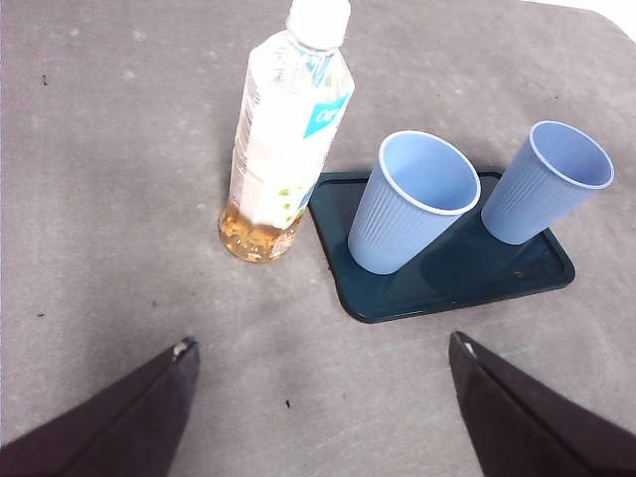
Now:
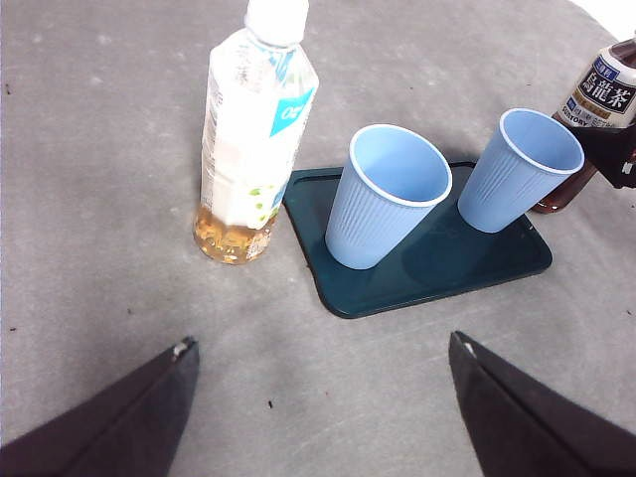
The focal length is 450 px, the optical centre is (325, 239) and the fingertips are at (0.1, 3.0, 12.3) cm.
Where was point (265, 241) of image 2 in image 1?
[289, 242]
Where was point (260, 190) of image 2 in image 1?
[289, 190]
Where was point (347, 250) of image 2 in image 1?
[369, 255]
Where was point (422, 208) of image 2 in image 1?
[449, 216]
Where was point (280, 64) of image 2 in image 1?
[319, 67]
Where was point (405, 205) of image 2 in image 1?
[432, 212]
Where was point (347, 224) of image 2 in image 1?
[371, 228]
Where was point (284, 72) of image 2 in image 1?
[322, 75]
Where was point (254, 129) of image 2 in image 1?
[288, 129]
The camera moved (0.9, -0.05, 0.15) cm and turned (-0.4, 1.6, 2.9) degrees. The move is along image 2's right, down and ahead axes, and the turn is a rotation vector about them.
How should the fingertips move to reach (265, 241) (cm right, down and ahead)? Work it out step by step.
In image 1: (289, 242)
Lens distortion: small
Without the rotation = (289, 242) rotated by (0.4, -1.6, -2.9) degrees = (276, 241)
Parallax in x = 276 - 265 = 11 px
Pixels from centre = 276 - 325 = -49 px
Depth = (focal length · move right - pixels from centre · move ahead) / parallax = (450 · 0.9 - (-49) · 0.15) / 11 = (405 - (-7.35)) / 11 = 412.35 / 11 = 37.5 cm
Right of the camera = (x - centre x) · depth / focal length = (265 - 325) · 37.5 / 450 = -5.0 cm
Down from the camera = (y - centre y) · depth / focal length = (241 - 239) · 37.5 / 450 = 0.2 cm
Offset = (right, down, depth) - fingertips = (-5.0, 0.2, 37.5) - (0.1, 3.0, 12.3) = (-5.1, -2.8, 25.2) cm
Between the fingers? no
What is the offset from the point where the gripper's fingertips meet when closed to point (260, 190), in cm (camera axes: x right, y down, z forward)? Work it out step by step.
In image 1: (289, 190)
Lens distortion: small
Without the rotation = (289, 190) rotated by (0.4, -1.6, -2.9) degrees = (274, 189)
Parallax in x = 274 - 260 = 14 px
Pixels from centre = 274 - 325 = -51 px
Depth = (focal length · move right - pixels from centre · move ahead) / parallax = (450 · 0.9 - (-51) · 0.15) / 14 = (405 - (-7.65)) / 14 = 412.65 / 14 = 29.5 cm
Right of the camera = (x - centre x) · depth / focal length = (260 - 325) · 29.5 / 450 = -4.3 cm
Down from the camera = (y - centre y) · depth / focal length = (190 - 239) · 29.5 / 450 = -3.2 cm
Offset = (right, down, depth) - fingertips = (-4.3, -3.2, 29.5) - (0.1, 3.0, 12.3) = (-4.4, -6.2, 17.2) cm
Between the fingers? no
